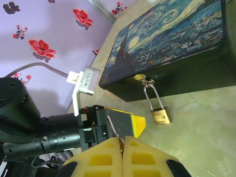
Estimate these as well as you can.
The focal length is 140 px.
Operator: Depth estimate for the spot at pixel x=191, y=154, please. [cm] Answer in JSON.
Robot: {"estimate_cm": 19.5}
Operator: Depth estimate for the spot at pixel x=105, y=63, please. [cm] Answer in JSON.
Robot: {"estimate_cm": 59.4}
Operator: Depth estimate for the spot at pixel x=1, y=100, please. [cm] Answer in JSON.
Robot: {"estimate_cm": 14.8}
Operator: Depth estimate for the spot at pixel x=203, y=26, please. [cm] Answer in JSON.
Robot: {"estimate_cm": 17.2}
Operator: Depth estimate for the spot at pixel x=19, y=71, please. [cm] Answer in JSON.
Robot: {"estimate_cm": 61.0}
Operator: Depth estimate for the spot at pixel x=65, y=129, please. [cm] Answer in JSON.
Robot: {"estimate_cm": 20.5}
